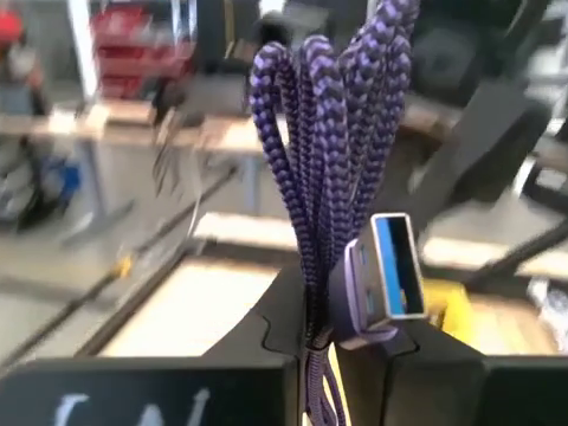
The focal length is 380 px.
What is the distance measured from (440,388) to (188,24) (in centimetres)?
456.5

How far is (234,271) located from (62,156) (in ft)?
10.975

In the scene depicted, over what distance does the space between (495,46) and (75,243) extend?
2.910 metres

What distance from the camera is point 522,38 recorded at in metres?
0.166

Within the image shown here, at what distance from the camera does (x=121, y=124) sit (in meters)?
2.158

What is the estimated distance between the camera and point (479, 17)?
16.9 cm

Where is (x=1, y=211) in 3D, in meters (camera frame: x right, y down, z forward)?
(-2.011, -0.012, 2.706)

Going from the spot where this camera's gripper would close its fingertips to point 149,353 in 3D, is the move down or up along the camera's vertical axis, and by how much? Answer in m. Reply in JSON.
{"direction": "down", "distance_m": 0.167}

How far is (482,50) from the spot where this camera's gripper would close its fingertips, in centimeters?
13.3

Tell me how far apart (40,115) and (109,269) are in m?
1.032

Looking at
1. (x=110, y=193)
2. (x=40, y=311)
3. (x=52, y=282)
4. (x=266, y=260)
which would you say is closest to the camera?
(x=266, y=260)

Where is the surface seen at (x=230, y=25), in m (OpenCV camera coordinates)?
(-0.574, -1.997, 4.082)

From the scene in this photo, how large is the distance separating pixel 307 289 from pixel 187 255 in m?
0.670

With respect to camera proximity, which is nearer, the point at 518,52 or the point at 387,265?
the point at 387,265

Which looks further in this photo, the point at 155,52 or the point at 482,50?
the point at 155,52

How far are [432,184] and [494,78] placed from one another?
0.211 feet

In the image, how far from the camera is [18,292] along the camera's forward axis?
2092 mm

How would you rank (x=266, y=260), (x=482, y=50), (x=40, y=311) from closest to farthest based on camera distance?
(x=482, y=50)
(x=266, y=260)
(x=40, y=311)

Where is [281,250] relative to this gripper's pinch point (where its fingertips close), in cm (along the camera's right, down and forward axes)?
(-1.6, 5.2, 63.3)

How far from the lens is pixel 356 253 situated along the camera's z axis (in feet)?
0.226

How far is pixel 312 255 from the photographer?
89mm

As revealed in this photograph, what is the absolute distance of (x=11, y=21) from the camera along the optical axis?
2.462 m

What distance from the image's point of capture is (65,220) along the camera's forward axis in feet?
9.626

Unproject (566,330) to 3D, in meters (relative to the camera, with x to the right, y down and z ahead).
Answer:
(0.382, 0.159, 0.510)

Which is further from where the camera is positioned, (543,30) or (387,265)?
(543,30)

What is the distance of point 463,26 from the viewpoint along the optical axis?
0.566ft

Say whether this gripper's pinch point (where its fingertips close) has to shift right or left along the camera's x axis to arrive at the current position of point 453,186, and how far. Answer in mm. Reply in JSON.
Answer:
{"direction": "right", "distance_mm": 53}
